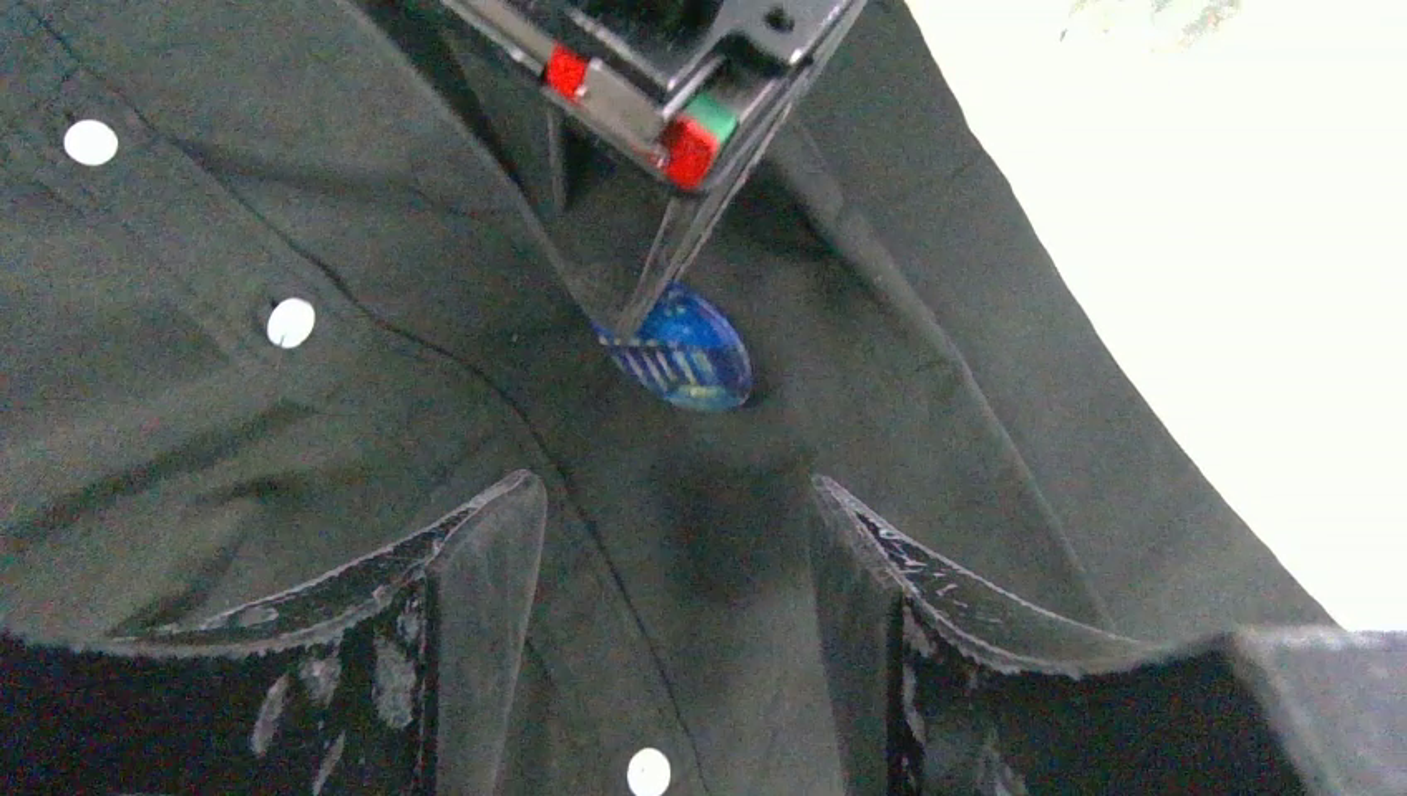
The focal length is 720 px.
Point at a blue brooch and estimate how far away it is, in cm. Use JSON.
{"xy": [681, 352], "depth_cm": 17.5}
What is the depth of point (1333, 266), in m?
0.232
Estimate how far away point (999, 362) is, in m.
0.218
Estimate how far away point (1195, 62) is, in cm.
23.2
